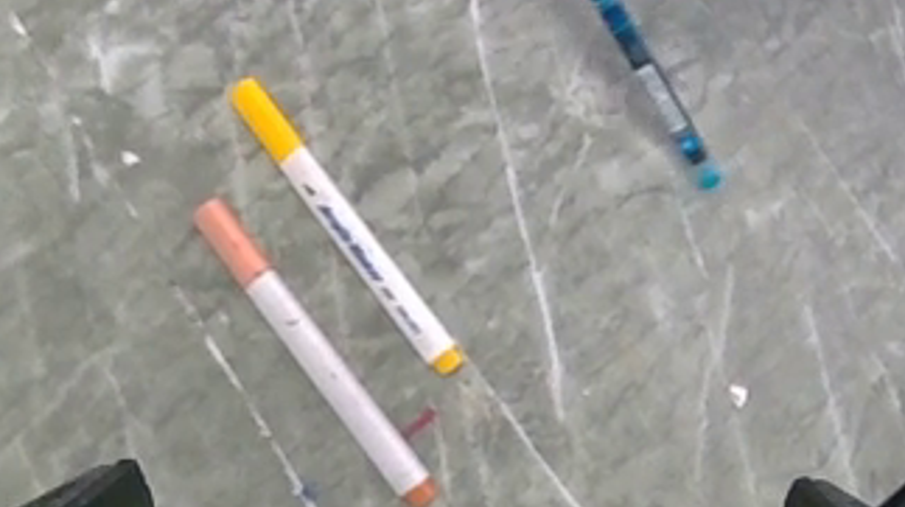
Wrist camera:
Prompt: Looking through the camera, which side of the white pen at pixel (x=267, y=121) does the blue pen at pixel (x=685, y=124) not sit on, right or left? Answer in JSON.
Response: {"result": "left"}

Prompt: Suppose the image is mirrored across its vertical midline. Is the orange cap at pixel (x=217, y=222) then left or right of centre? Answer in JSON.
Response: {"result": "right"}

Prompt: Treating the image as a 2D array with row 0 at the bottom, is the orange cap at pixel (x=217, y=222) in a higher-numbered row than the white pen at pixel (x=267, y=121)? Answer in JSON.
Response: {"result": "no"}

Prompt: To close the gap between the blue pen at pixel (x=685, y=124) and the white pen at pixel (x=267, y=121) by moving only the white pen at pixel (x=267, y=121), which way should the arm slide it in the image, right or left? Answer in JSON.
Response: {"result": "right"}

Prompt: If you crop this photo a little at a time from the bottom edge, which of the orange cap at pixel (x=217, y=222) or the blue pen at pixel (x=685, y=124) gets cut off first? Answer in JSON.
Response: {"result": "the orange cap"}

